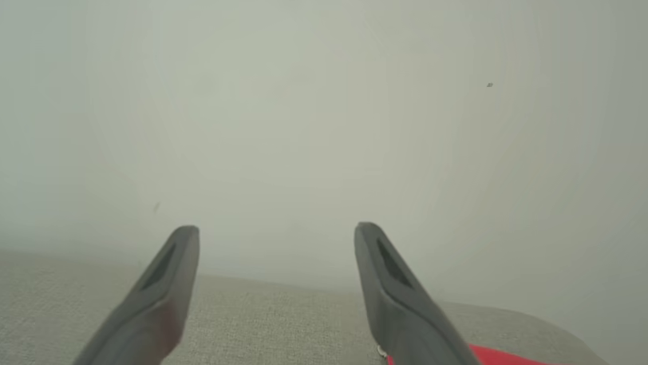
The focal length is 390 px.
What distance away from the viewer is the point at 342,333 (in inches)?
12.40

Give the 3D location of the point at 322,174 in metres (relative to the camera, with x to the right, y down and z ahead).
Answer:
(-0.002, -0.010, 0.478)

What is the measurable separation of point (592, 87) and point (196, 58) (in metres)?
0.431

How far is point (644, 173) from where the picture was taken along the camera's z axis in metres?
0.478

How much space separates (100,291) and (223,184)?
20.1 cm

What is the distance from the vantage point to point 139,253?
0.512 meters

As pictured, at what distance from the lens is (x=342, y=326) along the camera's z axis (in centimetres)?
32.6

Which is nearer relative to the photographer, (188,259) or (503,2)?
(188,259)

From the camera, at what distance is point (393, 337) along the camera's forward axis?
80 millimetres

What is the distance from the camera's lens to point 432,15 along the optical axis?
0.429 m

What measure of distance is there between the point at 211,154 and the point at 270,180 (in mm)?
78

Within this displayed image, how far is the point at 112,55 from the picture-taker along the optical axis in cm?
43.6

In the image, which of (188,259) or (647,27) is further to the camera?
(647,27)

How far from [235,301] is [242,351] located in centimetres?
6.5

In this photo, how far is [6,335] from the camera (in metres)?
0.248

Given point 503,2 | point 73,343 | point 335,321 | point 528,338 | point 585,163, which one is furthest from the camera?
point 585,163

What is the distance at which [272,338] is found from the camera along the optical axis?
294mm

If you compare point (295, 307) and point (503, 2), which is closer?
point (295, 307)

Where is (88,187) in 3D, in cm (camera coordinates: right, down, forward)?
(-30.3, 0.5, 48.4)

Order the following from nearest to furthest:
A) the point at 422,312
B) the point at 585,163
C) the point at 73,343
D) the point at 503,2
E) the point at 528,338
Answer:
the point at 422,312, the point at 73,343, the point at 528,338, the point at 503,2, the point at 585,163

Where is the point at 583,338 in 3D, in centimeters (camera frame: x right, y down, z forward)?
(36.6, 21.9, 54.9)

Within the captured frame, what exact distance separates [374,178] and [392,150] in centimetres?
3.8
